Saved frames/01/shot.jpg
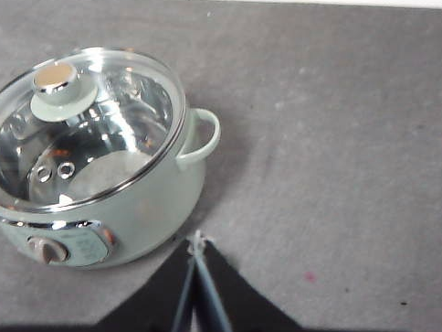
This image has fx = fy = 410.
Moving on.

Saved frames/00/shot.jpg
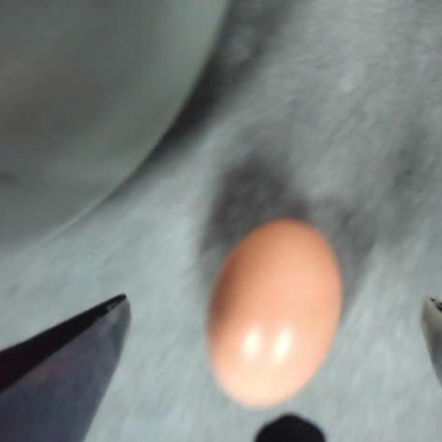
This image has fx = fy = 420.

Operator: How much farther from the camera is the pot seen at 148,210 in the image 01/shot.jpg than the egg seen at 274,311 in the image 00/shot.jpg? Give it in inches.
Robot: 11.0 inches
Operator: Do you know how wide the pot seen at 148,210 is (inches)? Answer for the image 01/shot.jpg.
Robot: around 9.4 inches
